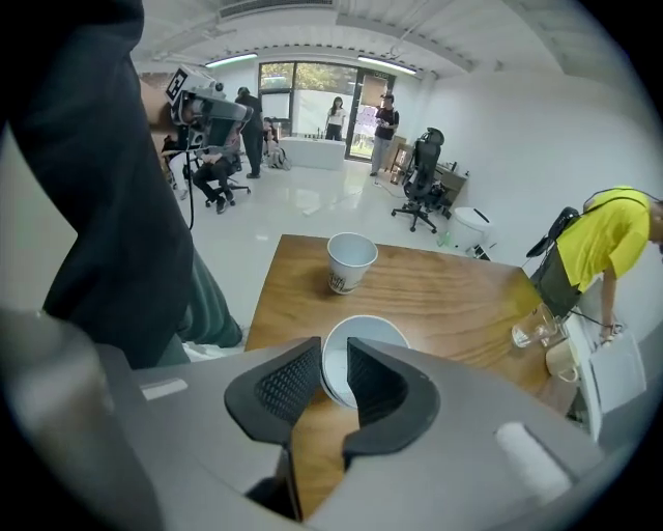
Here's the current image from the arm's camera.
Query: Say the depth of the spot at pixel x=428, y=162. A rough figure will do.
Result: Roughly 53in from the viewpoint.
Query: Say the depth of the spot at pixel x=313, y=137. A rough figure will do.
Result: Roughly 140in from the viewpoint.
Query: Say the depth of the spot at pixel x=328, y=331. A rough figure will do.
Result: Roughly 9in from the viewpoint.
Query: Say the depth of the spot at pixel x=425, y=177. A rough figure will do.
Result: Roughly 58in from the viewpoint.
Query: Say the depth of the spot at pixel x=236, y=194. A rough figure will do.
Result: Roughly 77in from the viewpoint.
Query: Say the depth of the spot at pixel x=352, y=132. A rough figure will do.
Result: Roughly 142in from the viewpoint.
